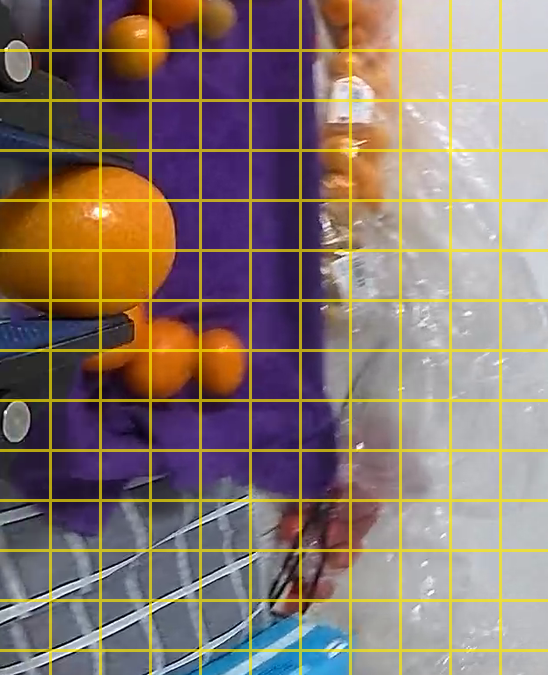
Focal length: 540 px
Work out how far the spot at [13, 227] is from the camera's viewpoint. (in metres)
0.093 meters

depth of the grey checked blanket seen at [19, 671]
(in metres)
0.199 meters

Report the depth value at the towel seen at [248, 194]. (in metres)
0.358 meters

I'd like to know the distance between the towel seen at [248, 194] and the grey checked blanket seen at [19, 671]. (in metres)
0.319 meters

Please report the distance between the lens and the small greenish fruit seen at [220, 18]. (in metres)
0.298 meters

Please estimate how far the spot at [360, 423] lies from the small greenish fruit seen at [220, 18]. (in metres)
0.304 meters

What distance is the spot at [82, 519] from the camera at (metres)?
0.242 meters

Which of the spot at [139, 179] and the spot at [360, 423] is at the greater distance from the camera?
the spot at [360, 423]

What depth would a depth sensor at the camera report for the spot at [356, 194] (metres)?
0.457 meters

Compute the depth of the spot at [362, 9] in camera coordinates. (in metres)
0.471 meters

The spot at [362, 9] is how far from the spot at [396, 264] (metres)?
0.275 meters

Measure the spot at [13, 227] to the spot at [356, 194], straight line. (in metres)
0.397 meters

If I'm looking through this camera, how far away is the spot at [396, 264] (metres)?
0.425 meters

